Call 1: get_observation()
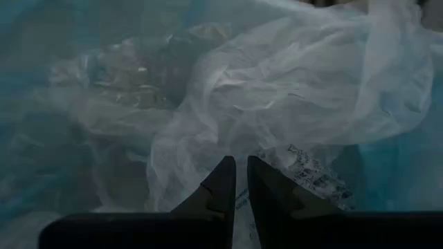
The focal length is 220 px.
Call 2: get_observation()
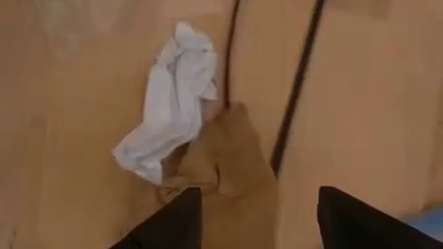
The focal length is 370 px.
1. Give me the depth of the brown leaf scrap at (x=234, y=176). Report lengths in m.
~0.182 m.
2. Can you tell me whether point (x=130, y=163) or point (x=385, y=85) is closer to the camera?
Point (x=130, y=163).
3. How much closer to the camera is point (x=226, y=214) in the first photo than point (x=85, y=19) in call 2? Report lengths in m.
0.116 m.
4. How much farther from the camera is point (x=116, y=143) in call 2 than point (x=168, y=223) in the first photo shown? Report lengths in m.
0.145 m.
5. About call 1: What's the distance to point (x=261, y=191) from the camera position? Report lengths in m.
~0.081 m.
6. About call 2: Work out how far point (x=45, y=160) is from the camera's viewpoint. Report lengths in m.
~0.174 m.
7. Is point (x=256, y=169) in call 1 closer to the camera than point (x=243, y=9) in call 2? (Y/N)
Y.
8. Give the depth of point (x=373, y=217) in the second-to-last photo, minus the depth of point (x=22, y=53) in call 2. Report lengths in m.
-0.136 m.
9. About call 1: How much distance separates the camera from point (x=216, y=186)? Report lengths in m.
~0.072 m.
